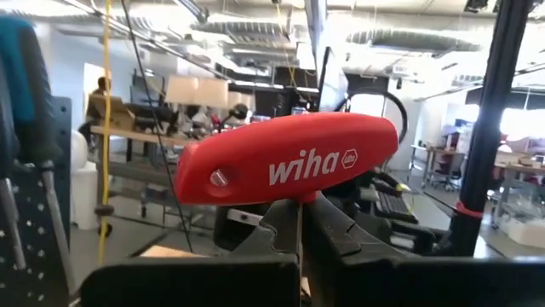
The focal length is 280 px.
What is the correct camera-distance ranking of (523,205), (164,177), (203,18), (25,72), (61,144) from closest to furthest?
1. (25,72)
2. (61,144)
3. (164,177)
4. (523,205)
5. (203,18)

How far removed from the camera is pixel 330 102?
1083mm

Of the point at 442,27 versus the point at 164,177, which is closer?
the point at 164,177

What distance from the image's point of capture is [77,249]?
90.07 inches

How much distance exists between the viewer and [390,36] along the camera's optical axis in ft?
12.445

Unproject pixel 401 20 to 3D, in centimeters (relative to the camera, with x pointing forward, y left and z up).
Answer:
(367.4, -170.3, 183.0)

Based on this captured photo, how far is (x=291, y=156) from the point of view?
0.081m

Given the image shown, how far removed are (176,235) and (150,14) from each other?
11.593 ft

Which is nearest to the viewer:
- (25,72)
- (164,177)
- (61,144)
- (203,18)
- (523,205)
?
(25,72)

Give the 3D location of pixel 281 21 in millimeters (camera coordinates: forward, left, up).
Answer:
(4037, -96, 1977)

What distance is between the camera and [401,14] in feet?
12.042

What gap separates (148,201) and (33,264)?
2405 mm

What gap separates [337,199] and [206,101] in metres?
1.850

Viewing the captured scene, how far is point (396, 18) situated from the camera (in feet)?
12.091

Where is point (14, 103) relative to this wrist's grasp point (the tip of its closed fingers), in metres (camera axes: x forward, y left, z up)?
(0.107, 0.217, 0.061)

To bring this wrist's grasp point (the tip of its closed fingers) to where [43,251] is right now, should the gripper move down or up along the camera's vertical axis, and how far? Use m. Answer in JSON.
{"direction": "down", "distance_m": 0.084}

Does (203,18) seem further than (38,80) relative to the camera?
Yes

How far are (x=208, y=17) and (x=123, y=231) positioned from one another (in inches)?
128.79

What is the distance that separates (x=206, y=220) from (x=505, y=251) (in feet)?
10.734

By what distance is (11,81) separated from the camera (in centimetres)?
21.4

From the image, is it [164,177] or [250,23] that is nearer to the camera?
[164,177]

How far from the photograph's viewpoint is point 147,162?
8.282ft

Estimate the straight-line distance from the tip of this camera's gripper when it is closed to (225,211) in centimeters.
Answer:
14.8

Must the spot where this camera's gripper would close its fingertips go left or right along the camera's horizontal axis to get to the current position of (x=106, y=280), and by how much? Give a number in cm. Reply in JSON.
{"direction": "left", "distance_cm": 3.2}

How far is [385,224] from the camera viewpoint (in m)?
0.241

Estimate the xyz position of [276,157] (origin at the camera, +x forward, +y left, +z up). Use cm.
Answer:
(8.0, 0.0, 0.0)
